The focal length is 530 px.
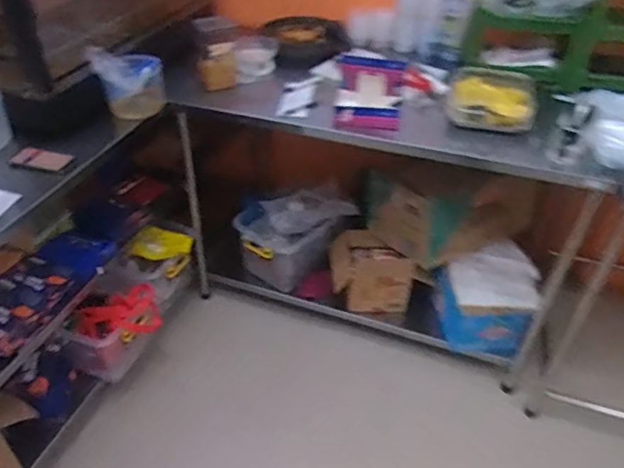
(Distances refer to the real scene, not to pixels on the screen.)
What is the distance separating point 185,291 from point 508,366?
1.228 metres

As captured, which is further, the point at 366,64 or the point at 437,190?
the point at 437,190

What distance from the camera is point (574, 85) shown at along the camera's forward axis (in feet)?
5.660

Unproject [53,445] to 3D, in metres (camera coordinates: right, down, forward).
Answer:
(-0.759, 0.622, 1.516)

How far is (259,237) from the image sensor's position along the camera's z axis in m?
1.950

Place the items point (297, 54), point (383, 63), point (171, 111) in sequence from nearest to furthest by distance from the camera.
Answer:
1. point (383, 63)
2. point (171, 111)
3. point (297, 54)

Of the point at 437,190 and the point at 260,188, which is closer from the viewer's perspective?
the point at 437,190

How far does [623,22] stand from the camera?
1.760 metres

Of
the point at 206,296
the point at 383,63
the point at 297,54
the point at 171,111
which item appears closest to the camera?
the point at 383,63

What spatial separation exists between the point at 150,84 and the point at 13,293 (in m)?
0.704

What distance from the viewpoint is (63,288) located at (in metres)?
1.372

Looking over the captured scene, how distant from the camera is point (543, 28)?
5.609 ft

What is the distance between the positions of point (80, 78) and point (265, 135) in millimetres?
786

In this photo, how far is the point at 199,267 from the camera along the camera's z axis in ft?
7.102

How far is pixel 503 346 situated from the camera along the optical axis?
179.3 cm

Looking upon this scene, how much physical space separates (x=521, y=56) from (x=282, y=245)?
3.304 ft

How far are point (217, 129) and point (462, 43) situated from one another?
92.7cm

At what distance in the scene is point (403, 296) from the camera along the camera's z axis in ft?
6.254

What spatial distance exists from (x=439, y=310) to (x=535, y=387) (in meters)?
0.378

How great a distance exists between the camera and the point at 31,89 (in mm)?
1398

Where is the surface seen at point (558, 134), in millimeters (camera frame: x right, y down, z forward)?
(605, -247, 1365)

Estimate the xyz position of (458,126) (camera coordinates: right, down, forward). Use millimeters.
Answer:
(407, -302, 1527)

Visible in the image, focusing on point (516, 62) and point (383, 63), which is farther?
point (516, 62)
